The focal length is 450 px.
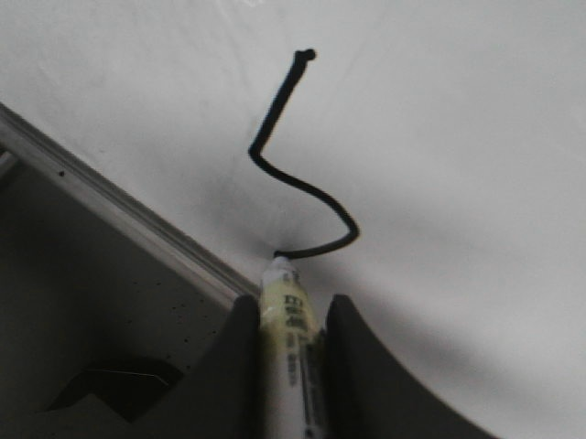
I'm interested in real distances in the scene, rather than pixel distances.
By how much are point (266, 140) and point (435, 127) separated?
0.198ft

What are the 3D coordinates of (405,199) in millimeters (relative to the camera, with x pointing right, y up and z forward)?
(37, 3, 153)

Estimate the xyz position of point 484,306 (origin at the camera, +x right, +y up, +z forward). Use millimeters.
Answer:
(64, -33, 154)

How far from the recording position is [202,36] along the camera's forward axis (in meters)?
0.163

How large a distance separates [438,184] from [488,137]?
0.068 feet

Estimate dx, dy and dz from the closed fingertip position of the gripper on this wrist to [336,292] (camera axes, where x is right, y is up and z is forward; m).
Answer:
(0.015, -0.001, 0.060)

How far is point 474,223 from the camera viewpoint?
5.74 inches

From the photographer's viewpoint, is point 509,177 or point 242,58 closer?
point 509,177

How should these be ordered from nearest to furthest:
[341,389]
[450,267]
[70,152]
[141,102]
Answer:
[341,389]
[450,267]
[141,102]
[70,152]

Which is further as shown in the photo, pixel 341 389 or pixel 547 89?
pixel 547 89

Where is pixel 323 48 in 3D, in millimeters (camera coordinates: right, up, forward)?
(9, 53, 147)

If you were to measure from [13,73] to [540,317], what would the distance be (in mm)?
240

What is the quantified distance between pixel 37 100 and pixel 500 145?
0.197 metres

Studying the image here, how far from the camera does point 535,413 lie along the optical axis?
160 mm

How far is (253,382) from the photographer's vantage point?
0.249ft

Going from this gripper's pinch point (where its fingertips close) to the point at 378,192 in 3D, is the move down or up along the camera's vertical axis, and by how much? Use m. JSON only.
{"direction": "up", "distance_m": 0.038}

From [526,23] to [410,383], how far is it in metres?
0.102

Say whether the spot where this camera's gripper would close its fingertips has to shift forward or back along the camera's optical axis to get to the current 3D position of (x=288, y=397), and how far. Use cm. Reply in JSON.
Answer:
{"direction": "back", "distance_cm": 3.6}

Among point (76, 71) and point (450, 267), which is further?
point (76, 71)

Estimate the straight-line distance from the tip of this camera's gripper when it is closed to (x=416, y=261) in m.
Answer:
0.060

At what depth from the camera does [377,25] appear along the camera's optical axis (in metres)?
0.138

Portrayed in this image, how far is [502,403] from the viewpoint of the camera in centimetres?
16.4

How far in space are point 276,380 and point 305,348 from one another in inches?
0.46

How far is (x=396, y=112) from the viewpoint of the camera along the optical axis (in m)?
0.144

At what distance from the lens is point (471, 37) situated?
0.424 feet

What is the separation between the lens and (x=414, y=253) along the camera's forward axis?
0.158 metres

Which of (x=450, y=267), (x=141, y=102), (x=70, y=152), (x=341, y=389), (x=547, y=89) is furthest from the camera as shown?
(x=70, y=152)
